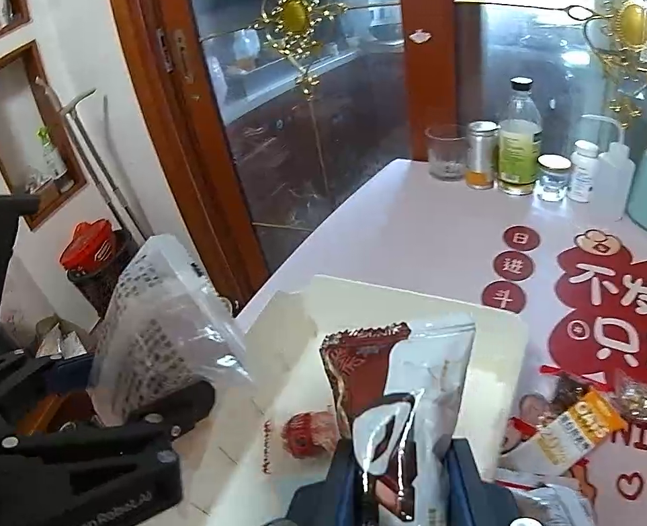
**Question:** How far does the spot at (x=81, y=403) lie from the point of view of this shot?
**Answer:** 112 cm.

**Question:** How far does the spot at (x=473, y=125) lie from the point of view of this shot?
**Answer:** 63 cm.

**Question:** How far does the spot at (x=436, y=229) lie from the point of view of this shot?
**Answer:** 59 cm.

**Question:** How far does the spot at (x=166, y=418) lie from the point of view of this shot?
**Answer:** 16 cm.

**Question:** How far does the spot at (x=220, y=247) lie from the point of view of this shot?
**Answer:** 133 cm.

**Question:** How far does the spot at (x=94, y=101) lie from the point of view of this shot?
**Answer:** 113 cm.

